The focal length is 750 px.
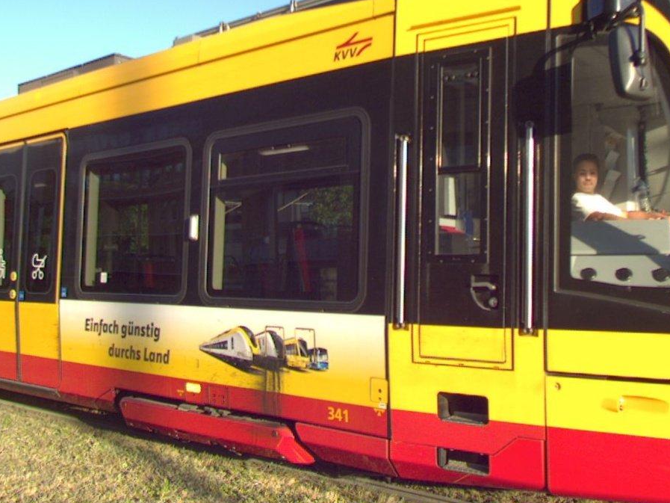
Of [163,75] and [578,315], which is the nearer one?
[578,315]

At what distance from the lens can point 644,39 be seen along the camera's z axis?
393 centimetres

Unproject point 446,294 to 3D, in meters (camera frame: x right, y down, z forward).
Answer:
(0.64, 0.24, 4.37)

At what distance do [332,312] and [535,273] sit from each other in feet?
4.20

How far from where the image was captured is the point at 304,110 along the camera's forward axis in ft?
16.0

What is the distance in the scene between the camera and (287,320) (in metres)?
4.96

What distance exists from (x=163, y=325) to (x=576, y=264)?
3179 mm

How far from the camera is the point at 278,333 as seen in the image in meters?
5.02

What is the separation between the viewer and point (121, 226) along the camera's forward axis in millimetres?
7658

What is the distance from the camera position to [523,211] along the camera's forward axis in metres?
4.25

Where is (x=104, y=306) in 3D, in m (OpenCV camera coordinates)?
(-1.97, 0.45, 6.28)

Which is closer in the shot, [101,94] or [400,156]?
[400,156]

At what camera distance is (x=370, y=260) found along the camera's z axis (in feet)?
15.2

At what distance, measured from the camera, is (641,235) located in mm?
4424

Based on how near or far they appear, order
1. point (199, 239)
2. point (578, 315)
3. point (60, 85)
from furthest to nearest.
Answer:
point (60, 85) > point (199, 239) > point (578, 315)

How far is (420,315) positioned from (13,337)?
4.70 metres

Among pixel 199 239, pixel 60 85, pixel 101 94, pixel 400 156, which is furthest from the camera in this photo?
pixel 60 85

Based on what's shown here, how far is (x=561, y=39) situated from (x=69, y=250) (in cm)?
478

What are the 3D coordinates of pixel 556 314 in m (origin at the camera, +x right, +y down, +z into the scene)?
(1.17, 0.32, 4.01)

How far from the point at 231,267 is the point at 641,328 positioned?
572 cm

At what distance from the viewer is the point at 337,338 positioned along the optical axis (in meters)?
4.72

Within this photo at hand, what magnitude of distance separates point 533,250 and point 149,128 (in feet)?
11.2

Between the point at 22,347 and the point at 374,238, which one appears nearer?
the point at 374,238
